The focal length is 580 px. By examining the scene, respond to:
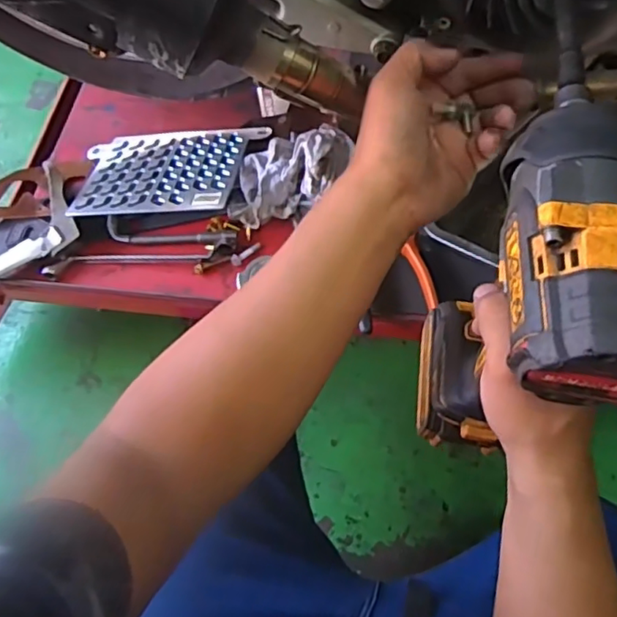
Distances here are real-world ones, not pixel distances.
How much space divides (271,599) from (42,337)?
75.8 centimetres

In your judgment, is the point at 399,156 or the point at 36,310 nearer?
the point at 399,156

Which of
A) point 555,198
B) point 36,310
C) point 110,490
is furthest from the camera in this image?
point 36,310

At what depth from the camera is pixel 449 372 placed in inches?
16.58

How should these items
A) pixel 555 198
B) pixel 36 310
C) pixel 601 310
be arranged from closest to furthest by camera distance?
1. pixel 601 310
2. pixel 555 198
3. pixel 36 310

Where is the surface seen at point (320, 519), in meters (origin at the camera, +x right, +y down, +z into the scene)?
(0.020, 0.328, 0.926)

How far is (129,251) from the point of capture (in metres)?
0.64

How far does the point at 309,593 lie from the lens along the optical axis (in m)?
0.57

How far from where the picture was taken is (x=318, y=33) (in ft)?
1.44

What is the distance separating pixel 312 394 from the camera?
396mm

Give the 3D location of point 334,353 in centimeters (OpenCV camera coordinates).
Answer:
(1.8, 3.0, 39.0)

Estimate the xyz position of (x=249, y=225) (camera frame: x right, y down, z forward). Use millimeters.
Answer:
(-64, -90, 628)

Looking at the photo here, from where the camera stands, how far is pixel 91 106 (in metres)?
0.75

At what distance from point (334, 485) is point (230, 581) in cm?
40.1

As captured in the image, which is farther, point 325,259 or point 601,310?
point 325,259

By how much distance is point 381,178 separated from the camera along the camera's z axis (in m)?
0.36

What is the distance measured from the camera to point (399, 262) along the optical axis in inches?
23.51

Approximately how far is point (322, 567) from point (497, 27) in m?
0.51

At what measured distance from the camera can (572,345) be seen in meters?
0.24

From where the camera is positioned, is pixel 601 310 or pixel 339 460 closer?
pixel 601 310

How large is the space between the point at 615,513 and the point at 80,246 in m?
0.66

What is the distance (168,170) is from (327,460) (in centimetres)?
53.4

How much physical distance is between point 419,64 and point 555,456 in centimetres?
25.1
